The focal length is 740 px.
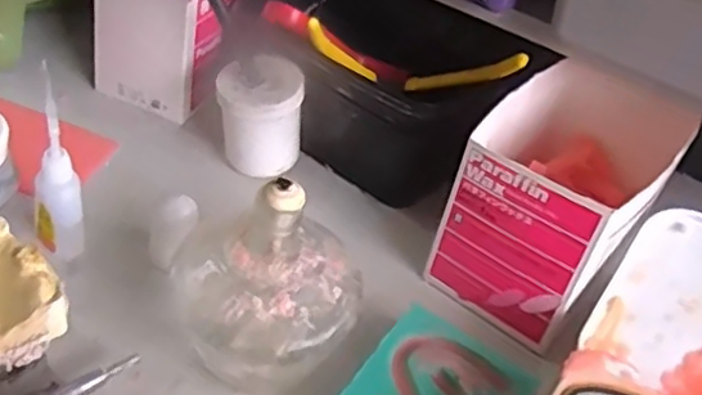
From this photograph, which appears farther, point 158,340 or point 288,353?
point 158,340

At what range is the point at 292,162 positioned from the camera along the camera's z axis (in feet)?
1.670

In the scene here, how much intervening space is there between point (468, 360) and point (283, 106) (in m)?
0.185

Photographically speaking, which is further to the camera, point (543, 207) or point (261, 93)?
point (261, 93)

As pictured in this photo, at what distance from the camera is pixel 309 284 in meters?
0.348

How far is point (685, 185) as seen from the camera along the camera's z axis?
0.601m

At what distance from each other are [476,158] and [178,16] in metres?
0.226

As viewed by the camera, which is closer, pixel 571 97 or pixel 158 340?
pixel 158 340

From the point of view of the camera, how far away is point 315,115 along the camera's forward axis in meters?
0.528

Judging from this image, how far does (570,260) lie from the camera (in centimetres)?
39.6

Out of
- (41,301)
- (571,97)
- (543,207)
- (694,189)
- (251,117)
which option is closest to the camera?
(41,301)

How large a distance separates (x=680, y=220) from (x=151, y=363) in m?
0.293

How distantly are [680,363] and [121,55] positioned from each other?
39.9 centimetres

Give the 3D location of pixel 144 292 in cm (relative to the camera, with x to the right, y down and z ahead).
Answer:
(-11.9, 5.4, 41.8)

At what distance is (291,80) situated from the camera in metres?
0.482

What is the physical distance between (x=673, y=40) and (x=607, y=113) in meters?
0.102

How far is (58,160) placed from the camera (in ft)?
1.264

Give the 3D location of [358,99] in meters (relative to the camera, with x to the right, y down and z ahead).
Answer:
(0.004, -0.063, 0.473)

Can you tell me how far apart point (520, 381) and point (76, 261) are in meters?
0.248

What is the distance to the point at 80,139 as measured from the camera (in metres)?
0.466

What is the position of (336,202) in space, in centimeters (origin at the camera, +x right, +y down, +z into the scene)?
(-1.1, 0.3, 50.4)

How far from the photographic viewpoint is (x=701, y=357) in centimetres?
40.1

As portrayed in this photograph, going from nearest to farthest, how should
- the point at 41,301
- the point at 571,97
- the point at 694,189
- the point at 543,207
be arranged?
the point at 41,301
the point at 543,207
the point at 571,97
the point at 694,189
